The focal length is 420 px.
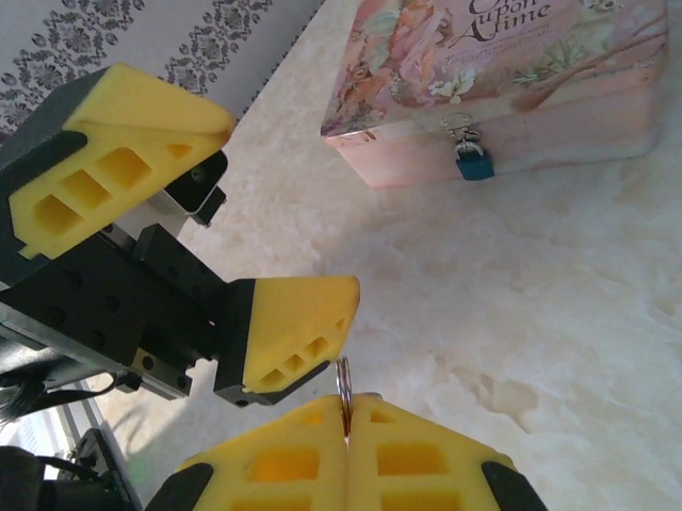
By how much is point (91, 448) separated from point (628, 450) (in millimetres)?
512

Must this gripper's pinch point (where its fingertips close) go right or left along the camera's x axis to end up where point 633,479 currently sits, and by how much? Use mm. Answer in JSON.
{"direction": "right", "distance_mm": 158}

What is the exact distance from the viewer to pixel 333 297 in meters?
0.181

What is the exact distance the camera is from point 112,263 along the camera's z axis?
0.163m

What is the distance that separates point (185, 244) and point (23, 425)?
1.168 ft

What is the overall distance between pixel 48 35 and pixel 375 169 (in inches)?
17.80

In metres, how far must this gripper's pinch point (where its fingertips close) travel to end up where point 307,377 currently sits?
0.101

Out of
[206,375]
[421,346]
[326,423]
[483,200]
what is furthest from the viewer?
[206,375]

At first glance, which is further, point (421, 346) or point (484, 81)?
point (421, 346)

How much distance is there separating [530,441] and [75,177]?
0.275m

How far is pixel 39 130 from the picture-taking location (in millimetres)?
107

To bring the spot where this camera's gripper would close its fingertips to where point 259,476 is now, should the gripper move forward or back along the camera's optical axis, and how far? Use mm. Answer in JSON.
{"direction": "back", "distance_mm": 23}

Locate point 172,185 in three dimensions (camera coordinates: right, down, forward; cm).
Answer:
(-8.4, -3.7, 20.7)

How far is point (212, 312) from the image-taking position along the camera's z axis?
205 millimetres

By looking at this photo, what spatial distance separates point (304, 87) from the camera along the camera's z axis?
0.575 meters

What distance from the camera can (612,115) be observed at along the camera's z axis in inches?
10.52

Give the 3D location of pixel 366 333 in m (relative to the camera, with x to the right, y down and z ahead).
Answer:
(0.021, 0.062, 0.355)

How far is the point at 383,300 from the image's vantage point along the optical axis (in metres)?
0.360

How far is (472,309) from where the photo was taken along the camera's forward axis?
31.5 cm

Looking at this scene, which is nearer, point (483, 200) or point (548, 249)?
point (548, 249)

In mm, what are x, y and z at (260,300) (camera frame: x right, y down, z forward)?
(-39, 20, 202)

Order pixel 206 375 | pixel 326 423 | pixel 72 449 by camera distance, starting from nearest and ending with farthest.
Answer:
pixel 326 423, pixel 206 375, pixel 72 449

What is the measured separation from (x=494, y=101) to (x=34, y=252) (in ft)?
0.886

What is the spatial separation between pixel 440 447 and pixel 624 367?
0.239m

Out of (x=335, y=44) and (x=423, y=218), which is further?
(x=335, y=44)

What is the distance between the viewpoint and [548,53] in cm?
27.0

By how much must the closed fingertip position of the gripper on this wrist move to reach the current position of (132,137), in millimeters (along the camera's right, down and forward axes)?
(-54, -66, 12)
